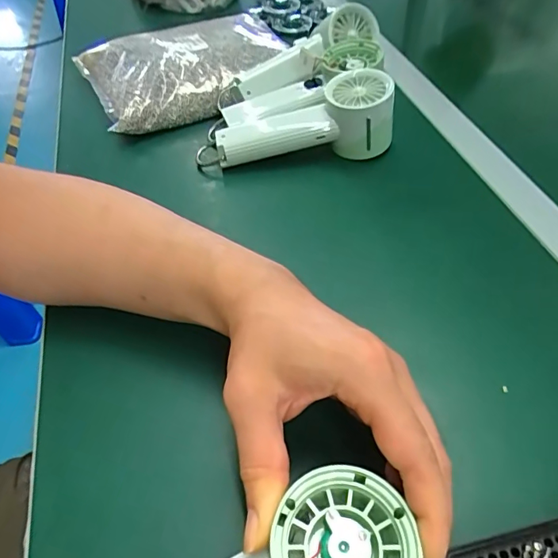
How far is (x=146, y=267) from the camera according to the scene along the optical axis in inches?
11.07

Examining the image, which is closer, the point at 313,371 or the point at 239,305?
the point at 313,371

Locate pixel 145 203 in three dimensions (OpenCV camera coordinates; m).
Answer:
(-0.093, -0.052, 0.317)

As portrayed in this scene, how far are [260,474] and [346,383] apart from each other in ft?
0.184

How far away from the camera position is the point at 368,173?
0.457 metres

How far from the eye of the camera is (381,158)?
0.453 meters

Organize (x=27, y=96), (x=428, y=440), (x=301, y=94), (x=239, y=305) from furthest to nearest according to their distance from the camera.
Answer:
(x=27, y=96) → (x=301, y=94) → (x=239, y=305) → (x=428, y=440)

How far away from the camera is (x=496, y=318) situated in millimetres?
417

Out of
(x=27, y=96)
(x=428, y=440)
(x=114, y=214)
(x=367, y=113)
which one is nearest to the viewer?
(x=428, y=440)

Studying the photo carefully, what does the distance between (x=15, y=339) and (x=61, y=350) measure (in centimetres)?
108.5

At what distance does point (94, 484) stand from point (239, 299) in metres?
0.142

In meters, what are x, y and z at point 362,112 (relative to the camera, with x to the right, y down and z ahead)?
(0.075, -0.151, 0.413)

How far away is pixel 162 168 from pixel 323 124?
0.594ft

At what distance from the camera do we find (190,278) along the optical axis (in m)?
0.268

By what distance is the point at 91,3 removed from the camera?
3.322 ft

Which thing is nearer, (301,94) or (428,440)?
(428,440)

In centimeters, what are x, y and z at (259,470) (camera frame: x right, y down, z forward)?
(-0.9, 8.6, 20.5)

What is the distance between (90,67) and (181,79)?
0.497 ft

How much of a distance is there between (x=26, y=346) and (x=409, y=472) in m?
1.311

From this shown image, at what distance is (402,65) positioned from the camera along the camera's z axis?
0.594 m

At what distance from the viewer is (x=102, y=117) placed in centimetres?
51.4

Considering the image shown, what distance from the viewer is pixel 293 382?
216 mm

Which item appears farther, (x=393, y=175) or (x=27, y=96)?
(x=27, y=96)
